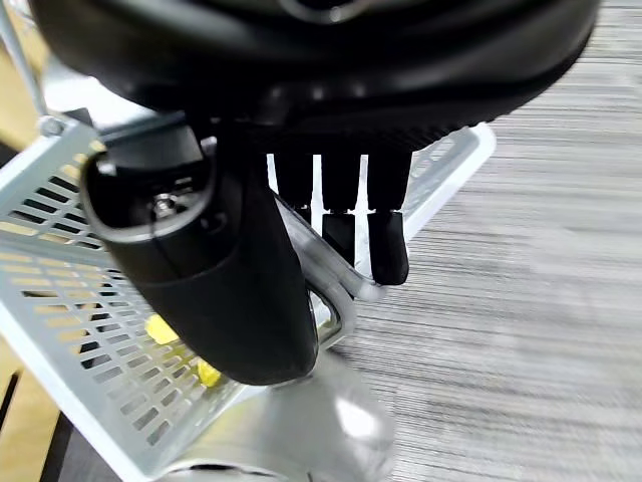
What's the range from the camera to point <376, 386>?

58.1 cm

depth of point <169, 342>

28.7 cm

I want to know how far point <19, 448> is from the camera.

52.5 cm

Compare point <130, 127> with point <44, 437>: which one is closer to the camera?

point <130, 127>

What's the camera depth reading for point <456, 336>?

58.6 cm

